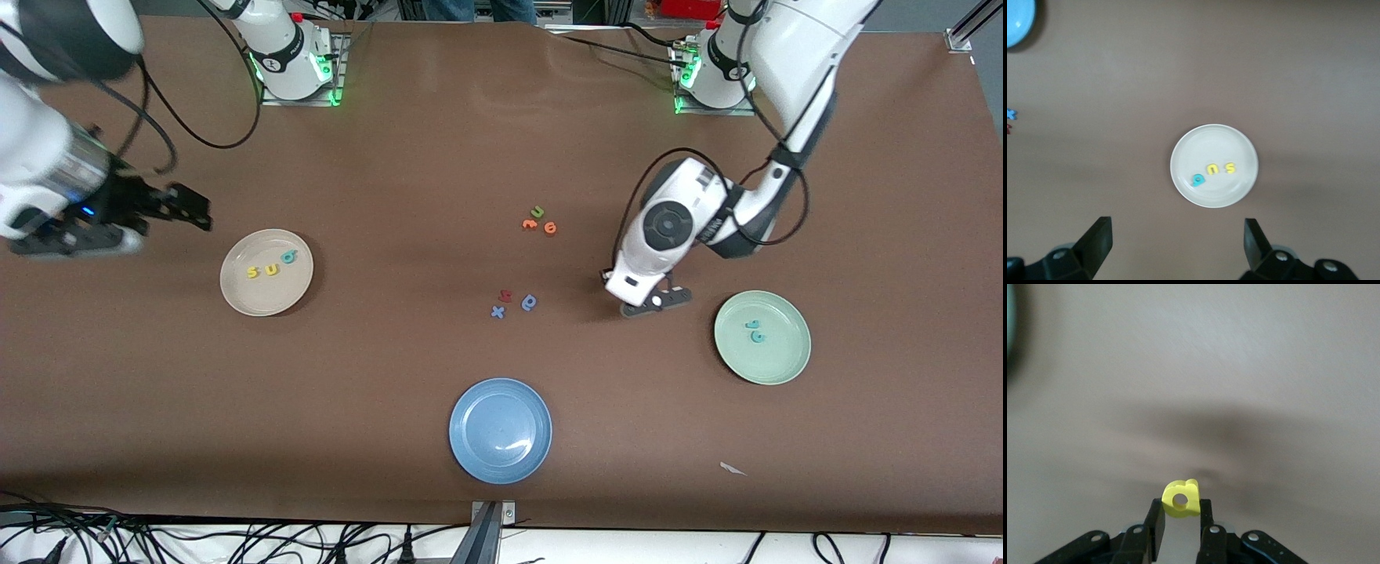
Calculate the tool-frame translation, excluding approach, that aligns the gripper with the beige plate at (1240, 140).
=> 0.118 m right and 0.019 m up.
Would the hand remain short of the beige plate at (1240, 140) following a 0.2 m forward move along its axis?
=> yep
